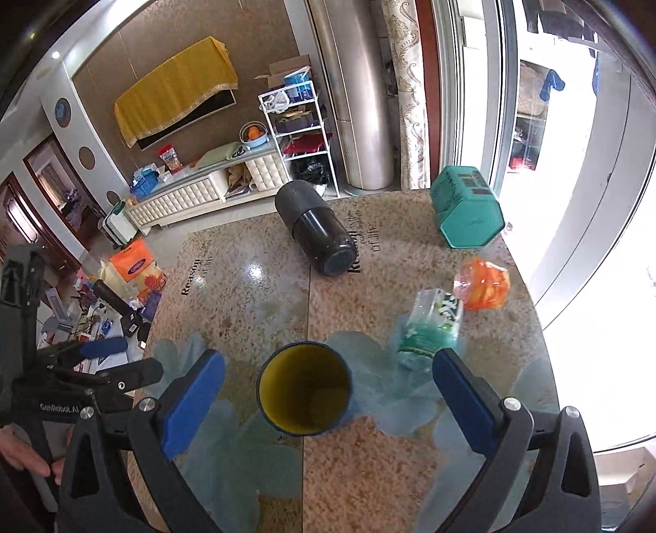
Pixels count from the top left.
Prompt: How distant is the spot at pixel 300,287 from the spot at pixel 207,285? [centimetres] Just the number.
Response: 19

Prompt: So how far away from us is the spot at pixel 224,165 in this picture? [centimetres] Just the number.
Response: 161

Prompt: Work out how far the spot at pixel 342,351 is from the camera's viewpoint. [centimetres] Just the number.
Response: 31

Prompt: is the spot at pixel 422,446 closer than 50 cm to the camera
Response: Yes.

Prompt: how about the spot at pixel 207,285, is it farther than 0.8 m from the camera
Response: No.

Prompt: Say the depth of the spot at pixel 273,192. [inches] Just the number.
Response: 71

